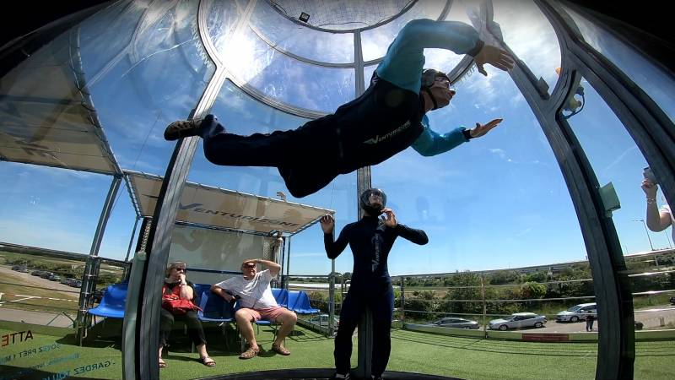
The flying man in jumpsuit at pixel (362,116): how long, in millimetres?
1990 millimetres
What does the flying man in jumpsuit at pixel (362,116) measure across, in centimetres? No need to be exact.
42 centimetres
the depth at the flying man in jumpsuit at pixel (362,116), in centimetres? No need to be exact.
210 centimetres
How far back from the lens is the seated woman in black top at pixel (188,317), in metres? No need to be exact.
3.37 metres
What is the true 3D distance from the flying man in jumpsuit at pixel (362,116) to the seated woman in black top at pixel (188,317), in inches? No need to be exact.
106 inches
